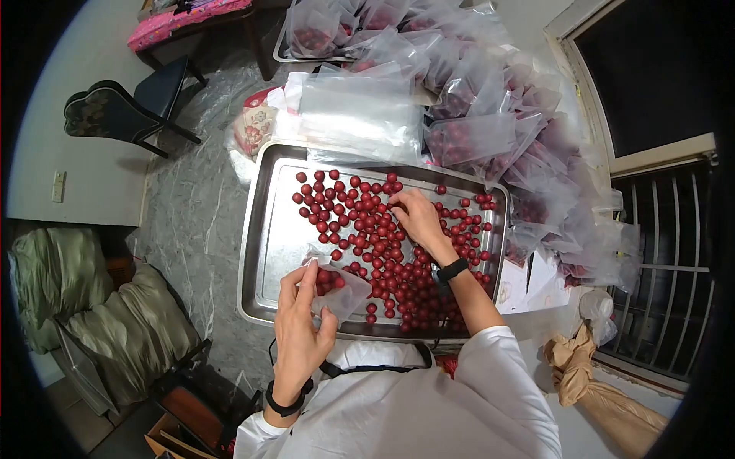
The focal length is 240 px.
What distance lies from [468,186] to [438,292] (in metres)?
0.269

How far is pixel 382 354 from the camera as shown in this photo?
412mm

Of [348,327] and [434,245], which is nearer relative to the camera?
[434,245]

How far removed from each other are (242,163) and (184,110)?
109.7 cm

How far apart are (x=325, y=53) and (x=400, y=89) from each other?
0.710 feet

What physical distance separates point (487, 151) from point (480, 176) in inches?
2.66

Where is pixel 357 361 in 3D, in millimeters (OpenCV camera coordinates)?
(-17, 257, 396)

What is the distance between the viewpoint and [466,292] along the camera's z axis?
36.8 centimetres

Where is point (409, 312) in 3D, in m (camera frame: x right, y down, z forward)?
(0.096, 0.191, 0.499)

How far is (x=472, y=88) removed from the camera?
41.8 cm

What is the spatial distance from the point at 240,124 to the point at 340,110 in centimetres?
50.8

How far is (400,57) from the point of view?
15.88 inches

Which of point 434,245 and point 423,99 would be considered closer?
point 434,245

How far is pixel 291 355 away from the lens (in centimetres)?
23.3

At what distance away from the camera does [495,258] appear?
52.4 centimetres

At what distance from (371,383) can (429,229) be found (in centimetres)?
27.6

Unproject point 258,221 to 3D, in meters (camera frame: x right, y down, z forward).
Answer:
(-0.232, -0.012, 0.471)

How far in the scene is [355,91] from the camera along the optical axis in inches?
16.95

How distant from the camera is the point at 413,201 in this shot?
0.424 meters

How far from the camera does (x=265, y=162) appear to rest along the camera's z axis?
458mm
